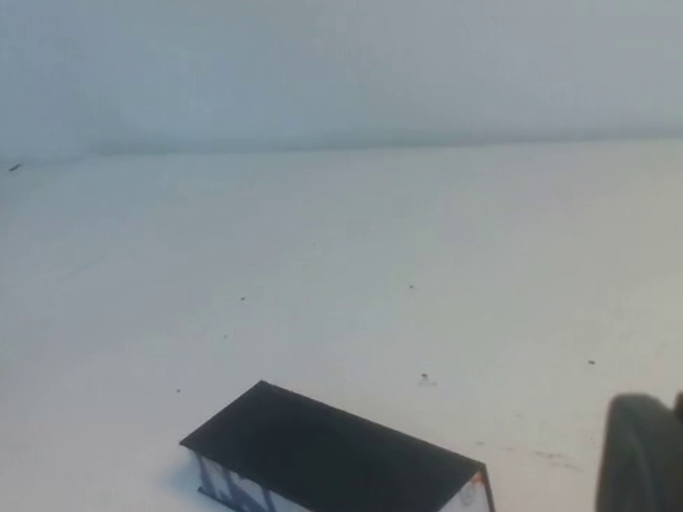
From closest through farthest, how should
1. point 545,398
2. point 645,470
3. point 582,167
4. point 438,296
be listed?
point 645,470 → point 545,398 → point 438,296 → point 582,167

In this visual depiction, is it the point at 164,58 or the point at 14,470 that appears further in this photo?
the point at 164,58

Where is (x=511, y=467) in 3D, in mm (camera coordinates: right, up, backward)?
(92, -114, -457)

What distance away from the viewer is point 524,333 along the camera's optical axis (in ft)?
1.854

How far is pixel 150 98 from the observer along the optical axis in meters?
1.038

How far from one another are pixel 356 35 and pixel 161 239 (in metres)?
0.276

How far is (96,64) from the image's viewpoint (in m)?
1.049

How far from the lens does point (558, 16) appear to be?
0.739 m

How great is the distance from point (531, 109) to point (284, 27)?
265mm

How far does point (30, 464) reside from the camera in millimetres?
574

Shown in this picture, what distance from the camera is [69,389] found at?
2.113 ft

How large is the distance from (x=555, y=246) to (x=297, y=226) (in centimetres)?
25.1

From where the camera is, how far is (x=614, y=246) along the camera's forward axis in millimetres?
637

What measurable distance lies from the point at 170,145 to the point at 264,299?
0.440m

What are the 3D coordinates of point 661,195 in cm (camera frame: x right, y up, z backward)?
(25.4, 4.8, -68.7)

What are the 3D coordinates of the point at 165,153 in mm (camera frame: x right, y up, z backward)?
(-220, 129, -1084)

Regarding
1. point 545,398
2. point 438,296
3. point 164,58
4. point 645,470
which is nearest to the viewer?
point 645,470

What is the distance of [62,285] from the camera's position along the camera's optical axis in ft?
2.673

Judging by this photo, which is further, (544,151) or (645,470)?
(544,151)

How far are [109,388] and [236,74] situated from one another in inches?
17.30

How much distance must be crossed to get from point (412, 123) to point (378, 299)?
0.930 feet

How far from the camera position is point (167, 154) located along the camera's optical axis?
108.9 cm

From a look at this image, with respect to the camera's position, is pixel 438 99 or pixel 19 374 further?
pixel 438 99
